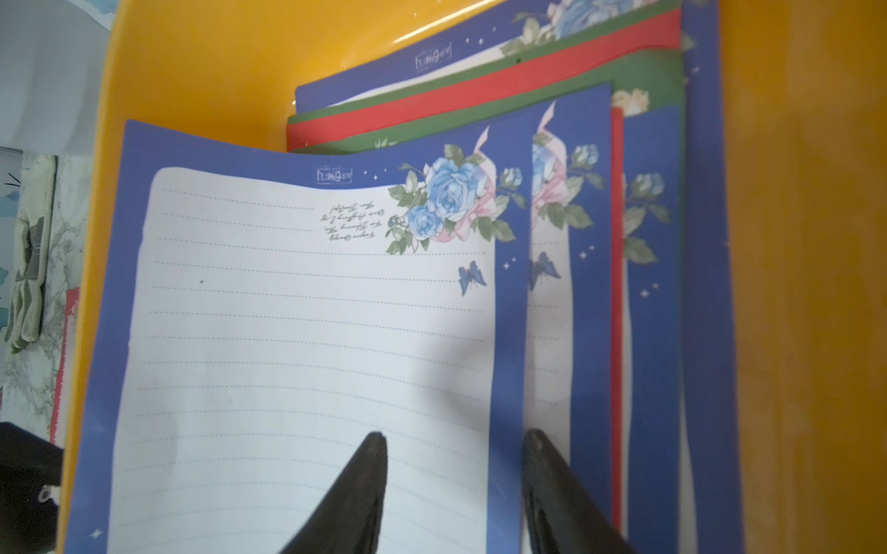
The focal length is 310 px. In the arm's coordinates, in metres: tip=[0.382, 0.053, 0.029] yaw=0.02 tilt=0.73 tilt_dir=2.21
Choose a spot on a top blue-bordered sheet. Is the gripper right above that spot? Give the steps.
Top blue-bordered sheet: pixel (297, 358)
Going straight down, the gripper lands at: (456, 444)
Gap right in the image ≈ -0.065 m
Gap up in the image ≈ 0.022 m
Image right, in the arm's axes = (cos(yaw), sin(yaw)) = (cos(0.02), sin(0.02)) = (1.000, 0.020)
Image up, in the arm's axes = (-sin(yaw), cos(yaw)) = (-0.020, 1.000)
Move = gap right · image right + gap up · image up = -0.065 · (1.000, 0.020) + 0.022 · (-0.020, 1.000) = (-0.065, 0.021) m
New position = tip + move = (0.382, 0.053) + (-0.065, 0.021) = (0.317, 0.074) m
Distance to move = √((-0.065)² + 0.021²) = 0.068 m
Lined up (within 0.02 m)? 0.068 ≥ 0.02, so no
